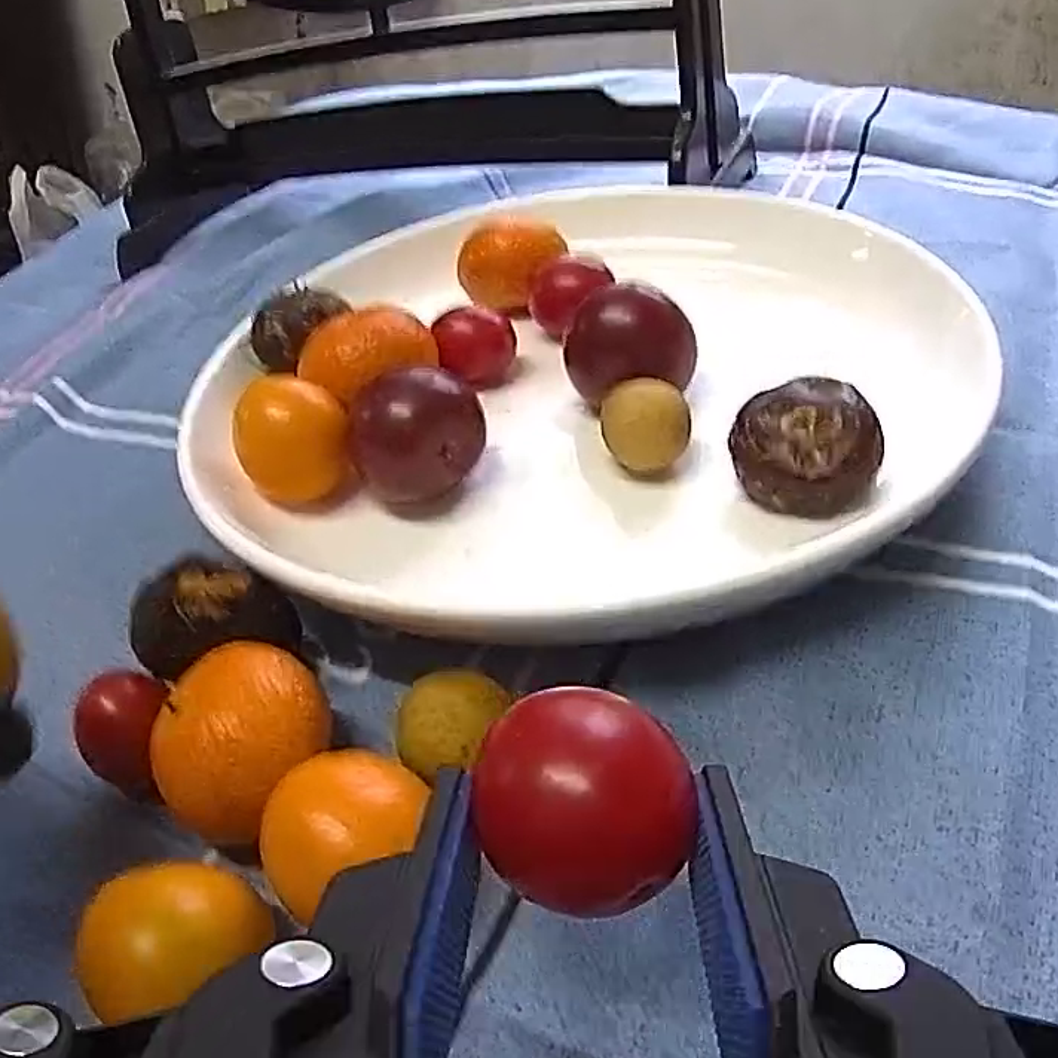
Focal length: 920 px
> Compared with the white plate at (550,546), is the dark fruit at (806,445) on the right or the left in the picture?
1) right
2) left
1
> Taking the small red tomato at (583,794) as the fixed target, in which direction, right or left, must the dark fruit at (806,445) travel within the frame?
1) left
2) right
1
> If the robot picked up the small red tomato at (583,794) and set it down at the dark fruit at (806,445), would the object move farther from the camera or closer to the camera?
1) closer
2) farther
2
